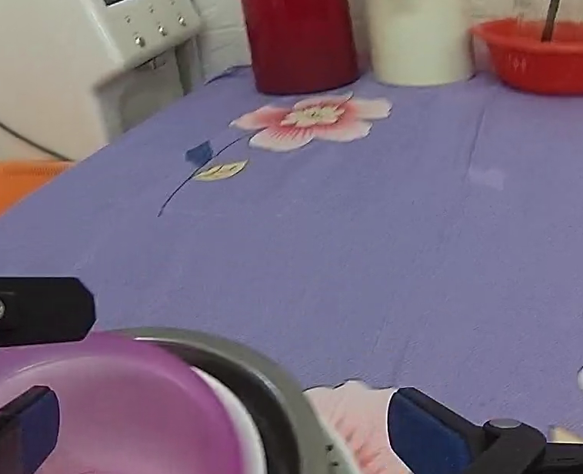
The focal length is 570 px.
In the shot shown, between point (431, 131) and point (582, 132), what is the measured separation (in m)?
0.144

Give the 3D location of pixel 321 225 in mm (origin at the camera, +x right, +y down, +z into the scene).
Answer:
(20, -8, 388)

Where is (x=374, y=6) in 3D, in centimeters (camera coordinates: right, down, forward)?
(10.0, -26.6, 62.6)

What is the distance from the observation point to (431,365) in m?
0.260

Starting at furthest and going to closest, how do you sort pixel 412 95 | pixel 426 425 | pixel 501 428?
1. pixel 412 95
2. pixel 426 425
3. pixel 501 428

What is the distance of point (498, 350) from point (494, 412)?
40mm

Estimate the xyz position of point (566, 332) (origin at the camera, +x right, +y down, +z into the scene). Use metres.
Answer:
(0.140, 0.047, 0.264)

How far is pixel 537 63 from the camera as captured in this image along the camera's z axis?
1.802ft

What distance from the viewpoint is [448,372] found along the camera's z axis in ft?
0.836

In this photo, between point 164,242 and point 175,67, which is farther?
point 175,67

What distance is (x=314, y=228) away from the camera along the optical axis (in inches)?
15.11

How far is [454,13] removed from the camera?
607 mm

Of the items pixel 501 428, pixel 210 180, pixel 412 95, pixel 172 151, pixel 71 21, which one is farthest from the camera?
pixel 71 21

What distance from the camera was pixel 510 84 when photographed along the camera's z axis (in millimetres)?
604

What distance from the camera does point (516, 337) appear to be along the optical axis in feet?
0.876

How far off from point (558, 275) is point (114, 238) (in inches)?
11.95

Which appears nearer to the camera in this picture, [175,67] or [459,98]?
[459,98]

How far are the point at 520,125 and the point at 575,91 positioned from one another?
0.123 meters

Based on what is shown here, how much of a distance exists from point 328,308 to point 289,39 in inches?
17.79

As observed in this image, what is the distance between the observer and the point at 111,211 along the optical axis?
454 millimetres

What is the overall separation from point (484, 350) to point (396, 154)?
0.244m

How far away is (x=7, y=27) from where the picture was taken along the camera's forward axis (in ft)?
2.334

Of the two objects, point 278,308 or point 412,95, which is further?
point 412,95
